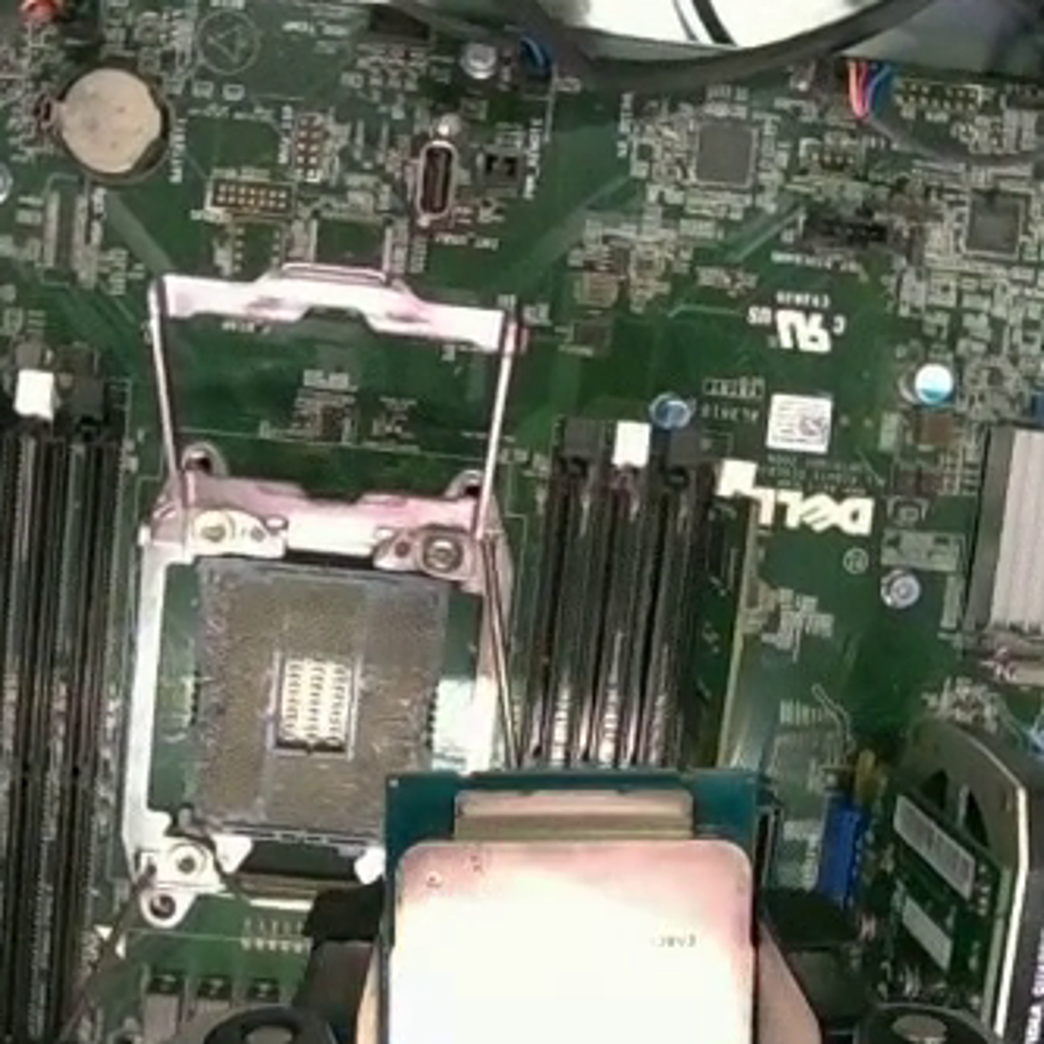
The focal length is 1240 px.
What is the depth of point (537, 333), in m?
0.258
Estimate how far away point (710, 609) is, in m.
0.249
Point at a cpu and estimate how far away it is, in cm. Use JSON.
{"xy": [569, 995], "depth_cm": 14.0}
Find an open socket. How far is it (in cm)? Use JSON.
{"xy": [311, 697], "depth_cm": 25.8}
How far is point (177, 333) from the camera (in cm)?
25.4
